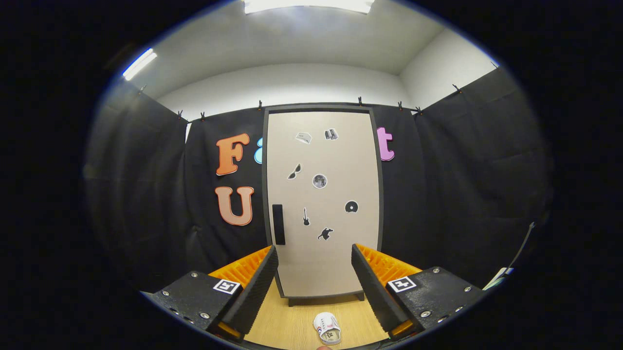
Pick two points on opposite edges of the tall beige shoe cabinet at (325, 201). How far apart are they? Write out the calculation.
Real size ≈ 36.0 cm
Edge pixels: (266, 206), (383, 197)
Size in pixels = √((383 - 266)² + (206 - 197)²) = 117 px
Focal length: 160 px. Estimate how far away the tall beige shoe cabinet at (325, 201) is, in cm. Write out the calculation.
Distance from the camera = focal length · real size / size in pixels = 160 · 36.0 / 117 = 49.2 cm
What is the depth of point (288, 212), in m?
0.454
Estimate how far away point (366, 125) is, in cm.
48.8
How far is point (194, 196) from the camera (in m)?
0.906
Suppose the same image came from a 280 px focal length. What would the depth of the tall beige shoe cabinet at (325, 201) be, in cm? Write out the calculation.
Distance from the camera = focal length · real size / size in pixels = 280 · 36.0 / 117 = 86.2 cm
